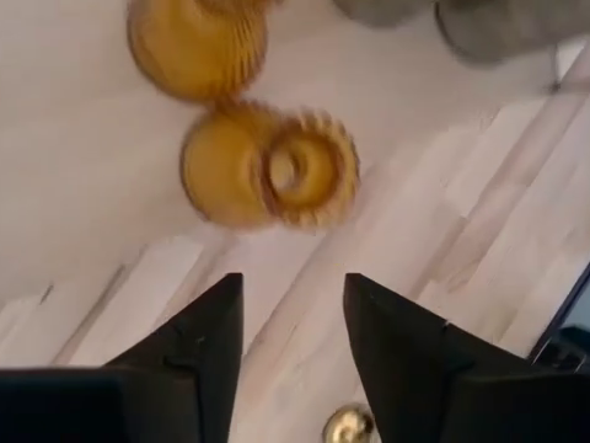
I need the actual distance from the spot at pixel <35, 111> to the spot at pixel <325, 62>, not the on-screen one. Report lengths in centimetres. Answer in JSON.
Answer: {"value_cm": 15.0}
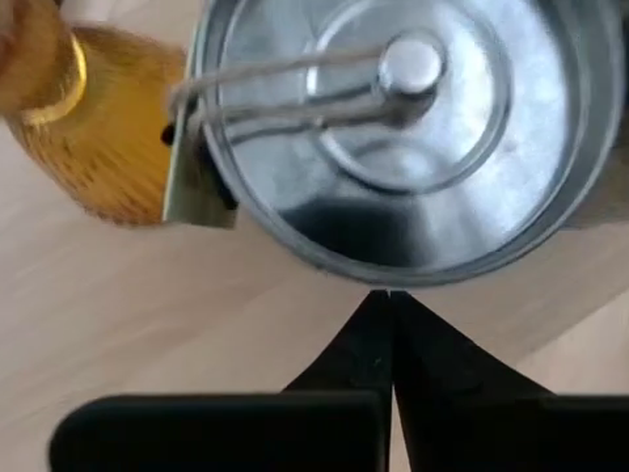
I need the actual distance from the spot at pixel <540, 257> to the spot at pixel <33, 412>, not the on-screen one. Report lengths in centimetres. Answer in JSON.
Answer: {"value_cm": 20.0}
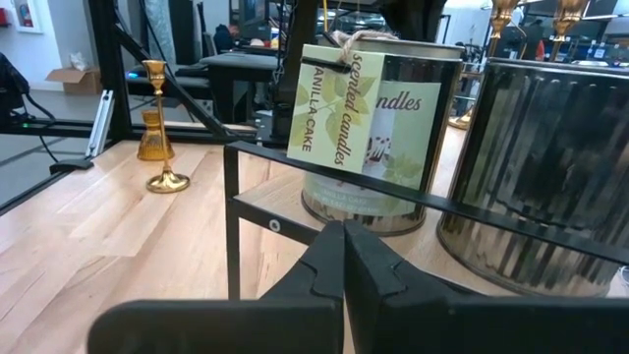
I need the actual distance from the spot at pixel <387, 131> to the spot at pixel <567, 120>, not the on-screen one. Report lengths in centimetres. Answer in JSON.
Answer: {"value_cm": 6.4}
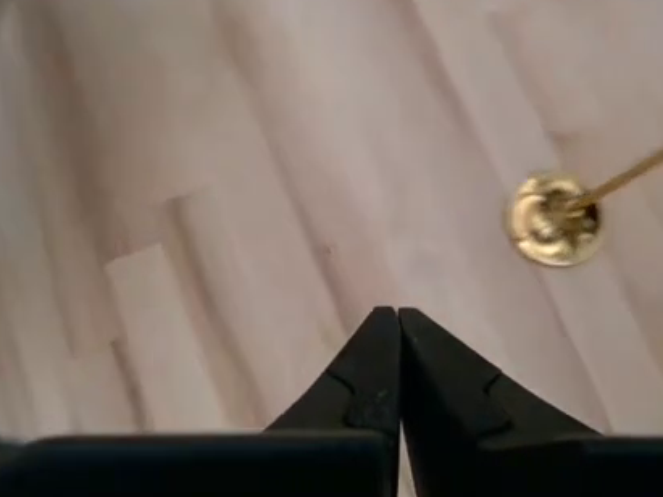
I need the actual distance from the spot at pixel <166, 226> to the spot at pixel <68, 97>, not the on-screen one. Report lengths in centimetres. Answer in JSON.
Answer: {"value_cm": 12.3}
